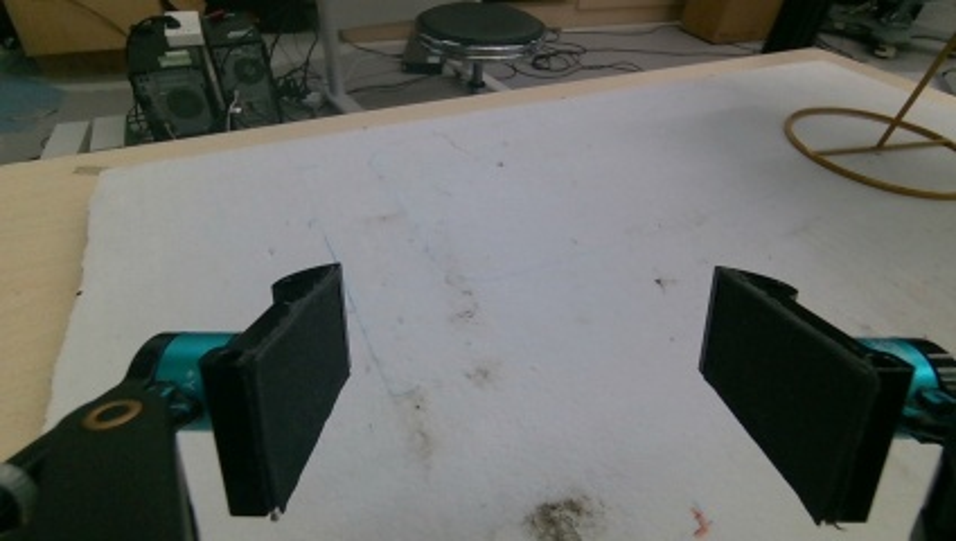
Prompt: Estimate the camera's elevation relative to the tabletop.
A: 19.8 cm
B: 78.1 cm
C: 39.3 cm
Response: A: 19.8 cm

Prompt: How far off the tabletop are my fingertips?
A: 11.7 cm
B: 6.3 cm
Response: A: 11.7 cm

